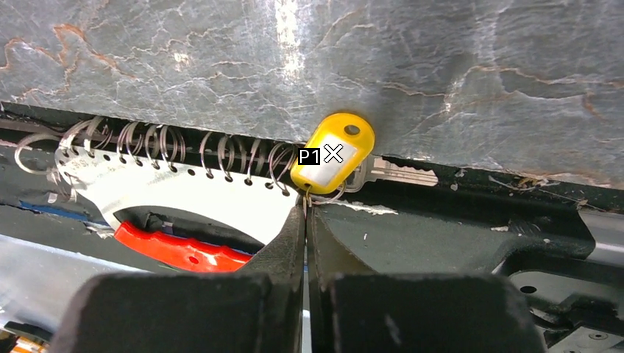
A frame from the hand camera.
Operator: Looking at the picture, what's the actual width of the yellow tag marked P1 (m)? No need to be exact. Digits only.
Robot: 0.02
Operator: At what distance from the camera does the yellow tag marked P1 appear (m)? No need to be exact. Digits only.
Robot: 0.12
